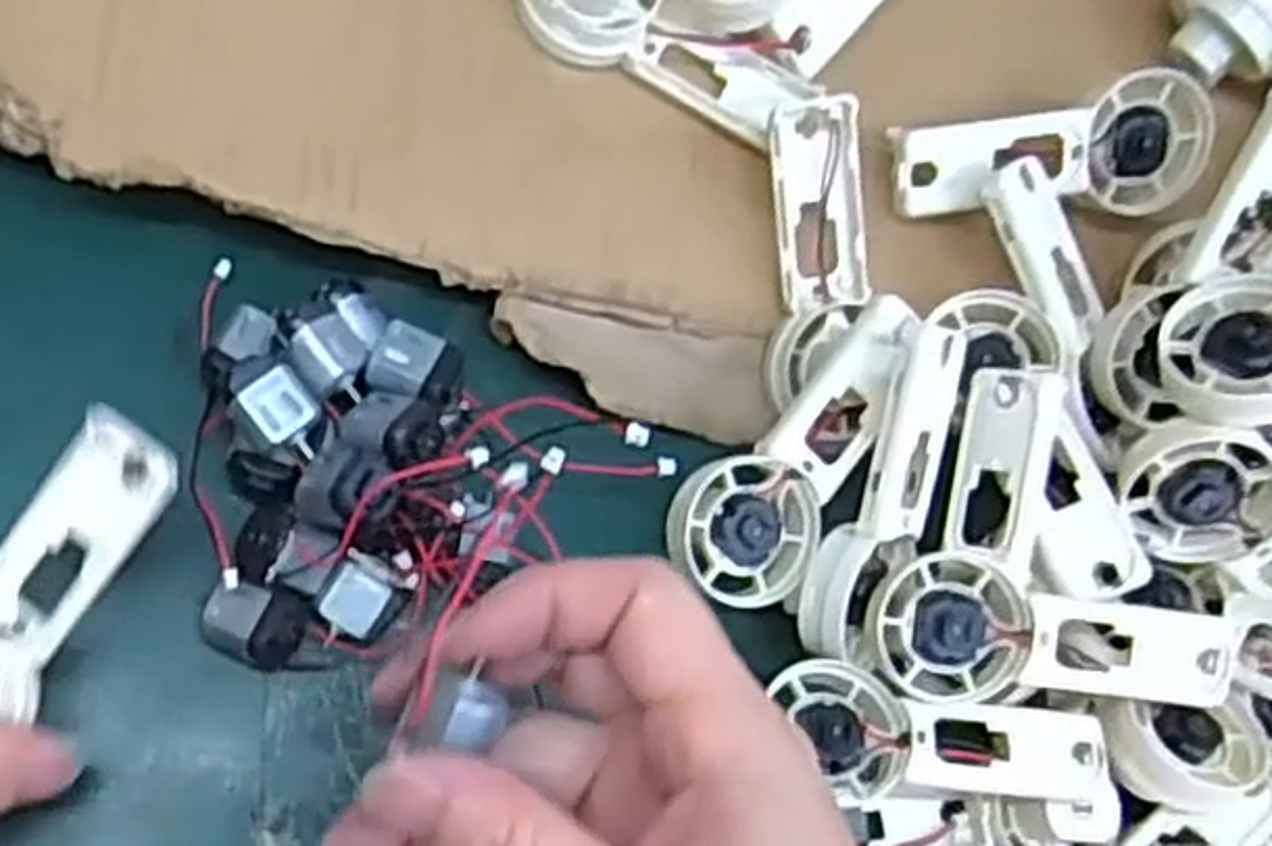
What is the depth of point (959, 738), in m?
0.35
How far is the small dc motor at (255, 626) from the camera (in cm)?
34.4
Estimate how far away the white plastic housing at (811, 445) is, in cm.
36.0
